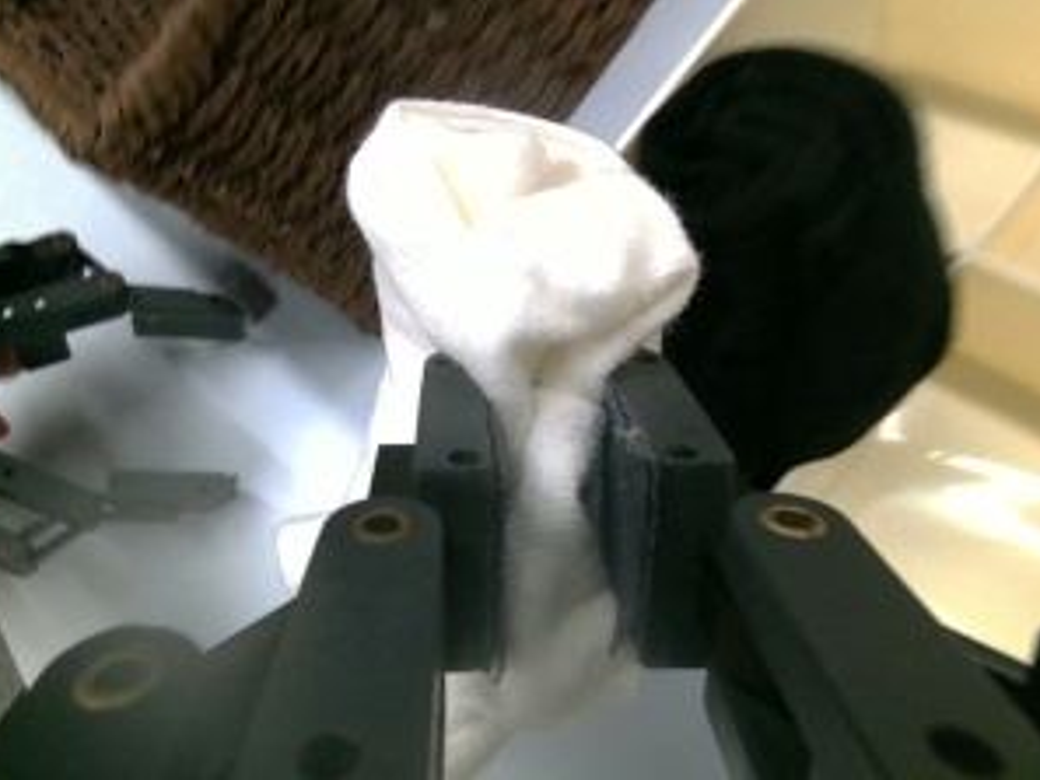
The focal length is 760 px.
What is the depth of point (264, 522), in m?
0.257
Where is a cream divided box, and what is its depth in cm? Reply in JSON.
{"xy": [1027, 487], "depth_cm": 16.5}
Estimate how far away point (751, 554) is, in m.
0.063
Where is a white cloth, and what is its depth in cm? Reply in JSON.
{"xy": [537, 264], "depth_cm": 8.1}
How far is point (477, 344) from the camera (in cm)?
8.4
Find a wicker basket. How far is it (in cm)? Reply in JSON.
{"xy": [208, 61], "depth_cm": 16.2}
